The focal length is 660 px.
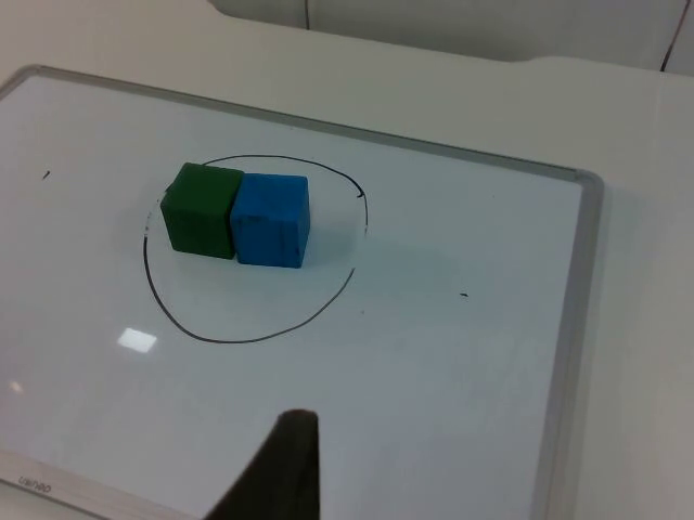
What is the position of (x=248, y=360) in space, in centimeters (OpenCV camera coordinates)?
(-6.5, 5.5, 44.4)

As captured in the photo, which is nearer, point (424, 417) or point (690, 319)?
point (424, 417)

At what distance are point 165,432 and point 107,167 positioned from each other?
0.277m

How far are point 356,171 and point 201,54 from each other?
26.3 cm

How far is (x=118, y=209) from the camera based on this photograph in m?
0.546

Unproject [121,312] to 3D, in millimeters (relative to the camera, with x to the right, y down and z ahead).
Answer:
(-159, 24, 473)

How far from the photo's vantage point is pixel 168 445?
403mm

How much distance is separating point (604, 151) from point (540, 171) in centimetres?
7.3

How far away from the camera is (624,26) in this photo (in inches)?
26.64

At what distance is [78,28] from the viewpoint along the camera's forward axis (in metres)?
0.756

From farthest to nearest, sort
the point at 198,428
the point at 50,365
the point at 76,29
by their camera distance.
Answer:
1. the point at 76,29
2. the point at 50,365
3. the point at 198,428

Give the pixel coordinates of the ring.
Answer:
(253, 340)

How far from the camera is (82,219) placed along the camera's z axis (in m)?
0.539

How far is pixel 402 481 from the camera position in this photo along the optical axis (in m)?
0.385

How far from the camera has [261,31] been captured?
2.449ft

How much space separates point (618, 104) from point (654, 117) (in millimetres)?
35

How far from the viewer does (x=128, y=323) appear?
18.37 inches

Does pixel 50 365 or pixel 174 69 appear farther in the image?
pixel 174 69
